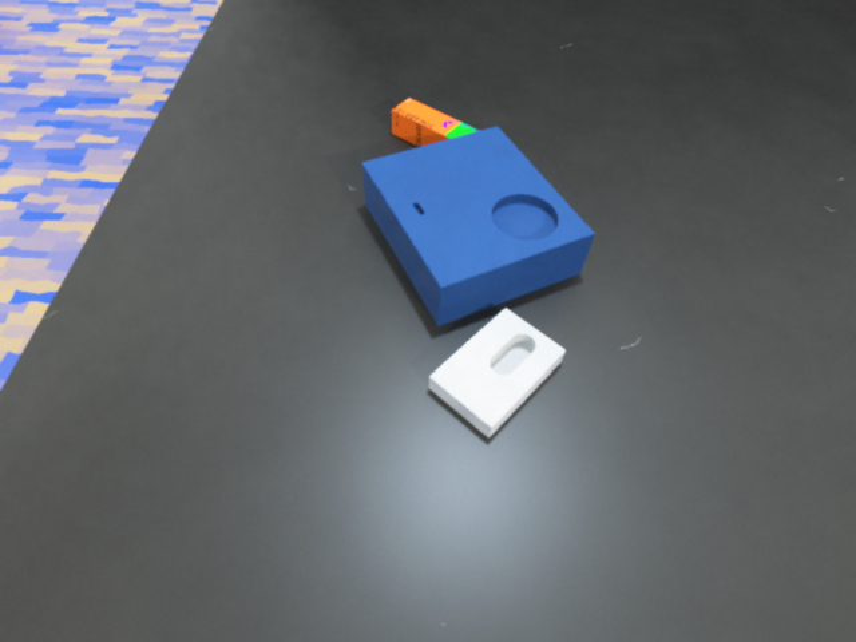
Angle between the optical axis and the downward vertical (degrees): 37°
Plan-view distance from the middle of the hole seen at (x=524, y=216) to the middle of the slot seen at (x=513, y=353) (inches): 3 inches
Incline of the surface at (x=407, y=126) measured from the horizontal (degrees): 89°
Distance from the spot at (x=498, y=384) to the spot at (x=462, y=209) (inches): 5 inches
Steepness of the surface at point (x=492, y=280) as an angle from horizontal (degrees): 90°
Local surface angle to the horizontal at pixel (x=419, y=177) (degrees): 0°
